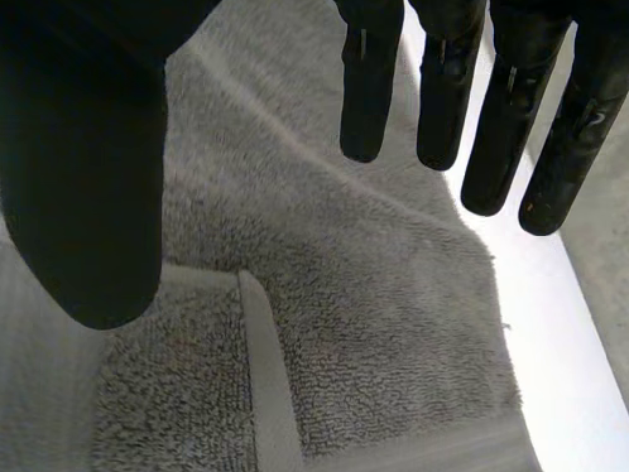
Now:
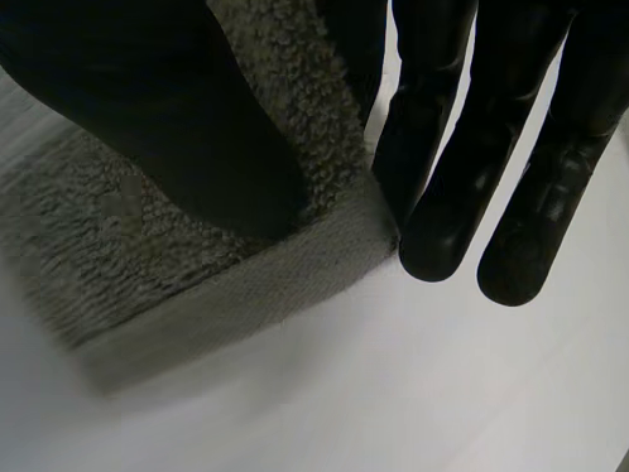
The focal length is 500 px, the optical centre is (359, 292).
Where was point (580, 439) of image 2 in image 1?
out of view
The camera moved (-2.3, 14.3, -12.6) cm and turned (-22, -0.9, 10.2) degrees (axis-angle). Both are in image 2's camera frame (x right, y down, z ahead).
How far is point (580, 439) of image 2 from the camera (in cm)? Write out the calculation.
In image 1: out of view, so can't triangulate
Depth ≈ 41.1 cm
